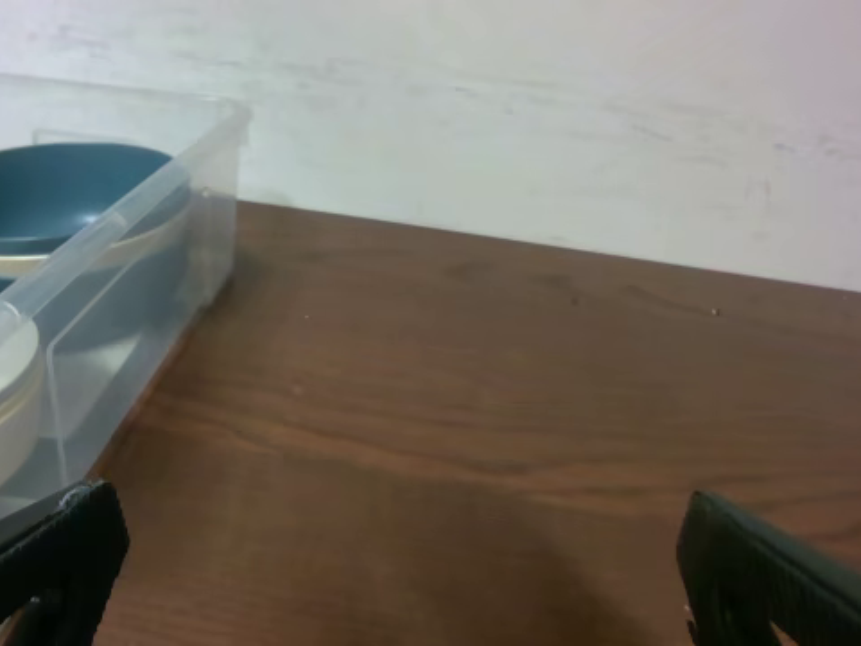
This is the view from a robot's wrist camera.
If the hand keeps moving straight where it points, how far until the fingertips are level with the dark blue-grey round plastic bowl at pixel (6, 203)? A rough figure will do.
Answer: Roughly 0.33 meters.
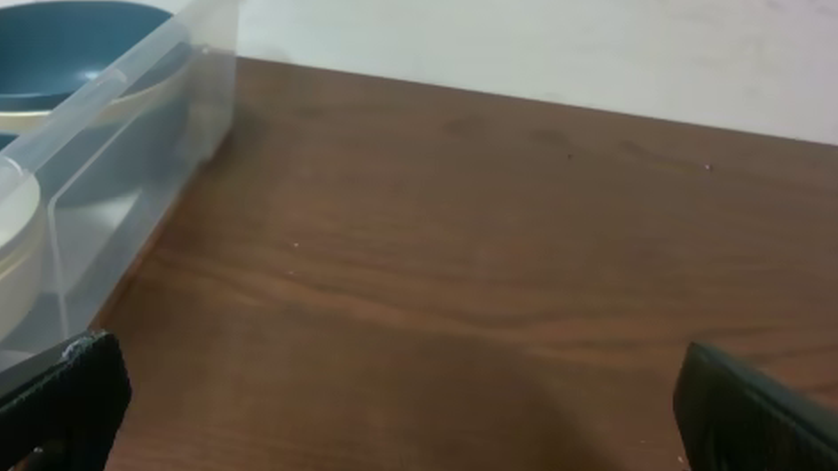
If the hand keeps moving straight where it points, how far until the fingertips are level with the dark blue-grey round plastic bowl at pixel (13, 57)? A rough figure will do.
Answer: Roughly 0.33 meters.
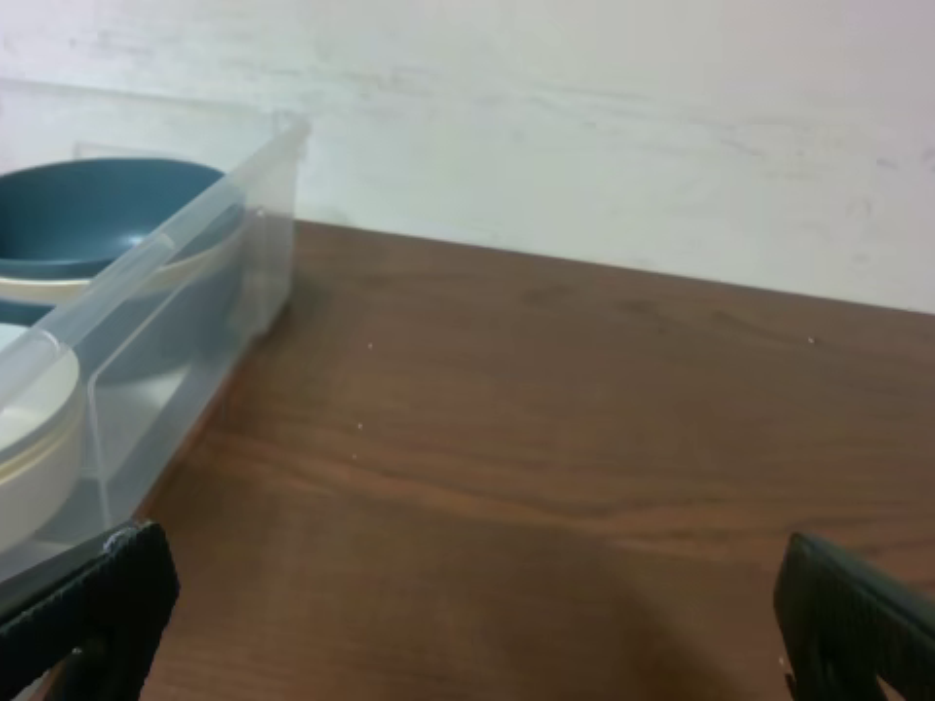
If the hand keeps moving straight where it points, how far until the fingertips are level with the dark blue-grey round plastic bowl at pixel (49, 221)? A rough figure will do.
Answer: Roughly 0.33 meters.
